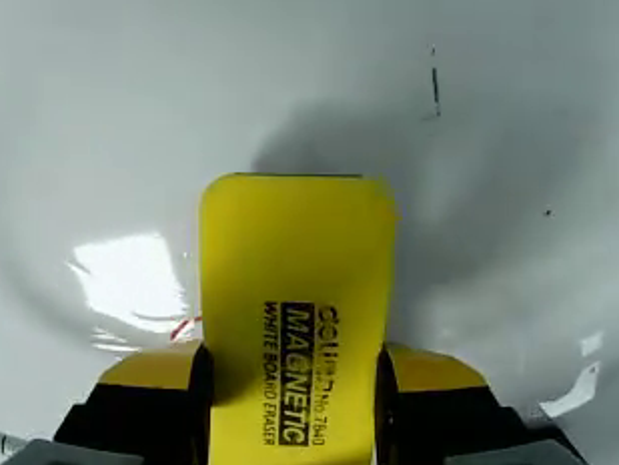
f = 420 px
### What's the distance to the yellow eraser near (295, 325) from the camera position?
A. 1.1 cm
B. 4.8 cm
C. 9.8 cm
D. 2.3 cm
C. 9.8 cm

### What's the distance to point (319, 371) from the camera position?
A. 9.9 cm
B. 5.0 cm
A. 9.9 cm

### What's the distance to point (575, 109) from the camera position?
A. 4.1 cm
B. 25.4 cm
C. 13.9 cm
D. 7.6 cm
C. 13.9 cm

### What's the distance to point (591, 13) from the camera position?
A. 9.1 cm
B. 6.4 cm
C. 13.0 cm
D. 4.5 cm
C. 13.0 cm

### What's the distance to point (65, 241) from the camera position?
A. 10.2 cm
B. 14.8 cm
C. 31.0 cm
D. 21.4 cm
B. 14.8 cm

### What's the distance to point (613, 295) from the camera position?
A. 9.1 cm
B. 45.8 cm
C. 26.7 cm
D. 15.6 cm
D. 15.6 cm

